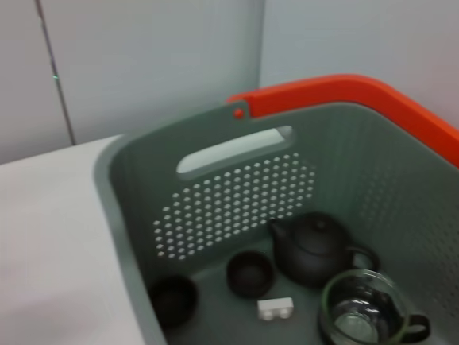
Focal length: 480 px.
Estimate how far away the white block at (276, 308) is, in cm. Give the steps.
Real span: about 3.3 cm
Opposite edges: (258, 311), (293, 307)
Span in the image = sqrt((293 - 258)^2 + (311 - 307)^2) = 35 px
Depth = focal length * real span / span in the image = 480 * 3.3 / 35 = 45.3 cm
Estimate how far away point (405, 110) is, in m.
0.398
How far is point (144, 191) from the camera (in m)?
0.377
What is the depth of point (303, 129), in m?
0.436
